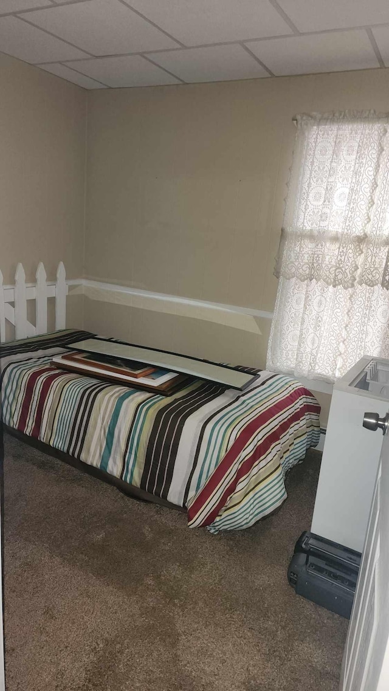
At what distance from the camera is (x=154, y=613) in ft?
5.32

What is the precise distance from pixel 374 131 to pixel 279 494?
1915mm

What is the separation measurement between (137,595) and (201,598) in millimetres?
231

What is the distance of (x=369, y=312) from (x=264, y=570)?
58.6 inches

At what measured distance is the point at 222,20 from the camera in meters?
2.06

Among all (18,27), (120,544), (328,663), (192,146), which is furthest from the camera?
(192,146)

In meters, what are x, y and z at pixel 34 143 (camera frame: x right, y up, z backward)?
(-1.04, 1.32, -3.08)

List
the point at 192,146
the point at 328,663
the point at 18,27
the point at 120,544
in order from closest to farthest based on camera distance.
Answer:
the point at 328,663 < the point at 120,544 < the point at 18,27 < the point at 192,146

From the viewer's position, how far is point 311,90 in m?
2.66

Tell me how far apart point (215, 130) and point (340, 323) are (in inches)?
57.3

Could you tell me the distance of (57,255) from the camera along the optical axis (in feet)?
11.3

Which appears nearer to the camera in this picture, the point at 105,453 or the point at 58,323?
the point at 105,453

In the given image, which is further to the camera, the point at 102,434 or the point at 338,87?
the point at 338,87

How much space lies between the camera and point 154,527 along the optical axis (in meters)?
2.08

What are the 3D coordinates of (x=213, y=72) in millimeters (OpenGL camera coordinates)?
(111, 1591, -2740)

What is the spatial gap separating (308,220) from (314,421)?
1.15 metres

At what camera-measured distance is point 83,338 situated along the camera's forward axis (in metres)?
3.11

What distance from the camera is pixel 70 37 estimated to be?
94.9 inches

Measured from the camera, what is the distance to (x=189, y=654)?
1.49 metres

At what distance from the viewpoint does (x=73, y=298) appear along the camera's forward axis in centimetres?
365

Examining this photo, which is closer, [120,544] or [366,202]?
[120,544]

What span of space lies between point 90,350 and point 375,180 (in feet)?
5.90

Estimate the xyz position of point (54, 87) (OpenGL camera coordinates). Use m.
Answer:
(-0.93, 1.72, -3.13)
